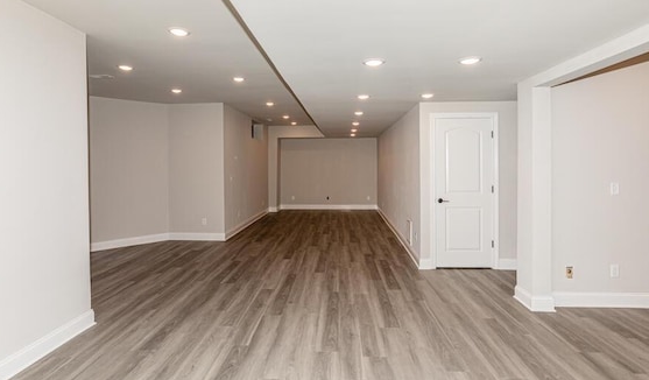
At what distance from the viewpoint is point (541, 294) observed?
4072 mm

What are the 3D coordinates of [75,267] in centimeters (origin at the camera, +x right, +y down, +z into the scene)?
(-200, 62, 338)

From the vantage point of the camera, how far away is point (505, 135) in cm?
574

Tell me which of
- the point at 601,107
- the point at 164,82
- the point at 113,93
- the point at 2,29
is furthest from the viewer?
the point at 113,93

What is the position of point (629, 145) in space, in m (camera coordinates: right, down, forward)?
(2.94, -0.43, 4.10)

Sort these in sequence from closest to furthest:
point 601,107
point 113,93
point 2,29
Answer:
point 2,29 → point 601,107 → point 113,93

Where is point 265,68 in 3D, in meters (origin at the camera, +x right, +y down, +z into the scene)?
(-0.67, -1.37, 4.80)

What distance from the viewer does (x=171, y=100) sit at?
7.27m

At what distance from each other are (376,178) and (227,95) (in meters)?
7.64

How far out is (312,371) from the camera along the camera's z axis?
2.77 metres

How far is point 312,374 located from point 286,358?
311mm

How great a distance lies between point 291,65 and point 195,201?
476 centimetres

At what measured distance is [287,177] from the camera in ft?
45.1

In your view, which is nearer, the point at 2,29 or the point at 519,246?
the point at 2,29

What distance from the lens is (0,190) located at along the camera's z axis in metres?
2.62

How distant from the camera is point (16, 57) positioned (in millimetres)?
2784

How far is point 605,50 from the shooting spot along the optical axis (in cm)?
314

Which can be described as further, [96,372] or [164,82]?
[164,82]

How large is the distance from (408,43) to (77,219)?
9.61 feet

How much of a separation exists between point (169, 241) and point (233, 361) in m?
5.22

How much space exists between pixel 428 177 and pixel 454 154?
476 millimetres

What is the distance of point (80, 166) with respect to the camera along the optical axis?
346 cm

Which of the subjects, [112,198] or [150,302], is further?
[112,198]
